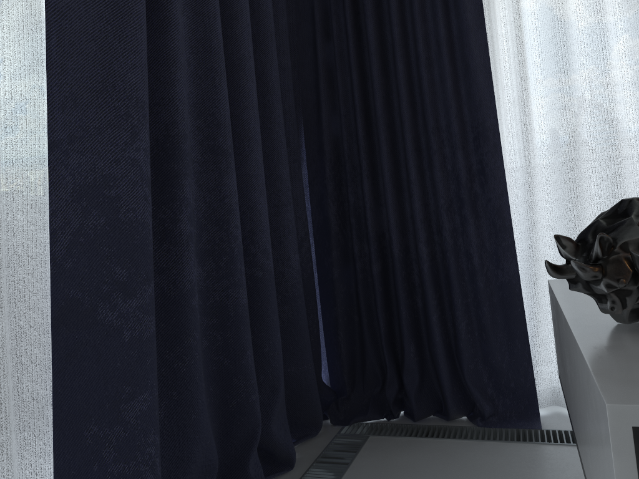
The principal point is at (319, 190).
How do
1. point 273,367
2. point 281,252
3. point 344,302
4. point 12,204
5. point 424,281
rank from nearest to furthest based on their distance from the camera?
point 12,204, point 273,367, point 281,252, point 424,281, point 344,302

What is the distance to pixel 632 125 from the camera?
1.77 metres

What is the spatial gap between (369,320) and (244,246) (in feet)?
2.09

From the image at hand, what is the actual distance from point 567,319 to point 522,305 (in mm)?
1094

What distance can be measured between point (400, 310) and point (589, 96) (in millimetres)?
933

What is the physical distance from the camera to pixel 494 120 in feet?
5.90

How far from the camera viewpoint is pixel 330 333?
1956 millimetres

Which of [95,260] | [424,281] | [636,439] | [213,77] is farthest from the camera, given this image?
[424,281]

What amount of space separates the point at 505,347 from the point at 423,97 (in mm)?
860

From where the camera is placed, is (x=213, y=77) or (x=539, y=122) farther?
(x=539, y=122)

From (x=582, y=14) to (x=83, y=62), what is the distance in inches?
62.0

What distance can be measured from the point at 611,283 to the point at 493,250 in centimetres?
125

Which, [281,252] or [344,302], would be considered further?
[344,302]

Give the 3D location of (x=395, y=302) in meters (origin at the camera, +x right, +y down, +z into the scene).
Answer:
(0.27, 0.39, 1.92)

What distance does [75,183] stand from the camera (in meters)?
0.94

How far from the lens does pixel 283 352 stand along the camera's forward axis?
5.50 feet

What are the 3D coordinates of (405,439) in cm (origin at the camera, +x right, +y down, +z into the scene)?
(26, 75, 167)

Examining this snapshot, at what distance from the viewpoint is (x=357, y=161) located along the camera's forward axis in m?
1.95

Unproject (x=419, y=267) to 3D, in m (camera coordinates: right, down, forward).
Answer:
(0.34, 0.26, 1.88)

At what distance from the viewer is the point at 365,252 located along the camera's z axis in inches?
76.2

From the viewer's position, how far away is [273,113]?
1690 mm

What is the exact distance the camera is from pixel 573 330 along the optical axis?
652mm

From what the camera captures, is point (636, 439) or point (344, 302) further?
point (344, 302)
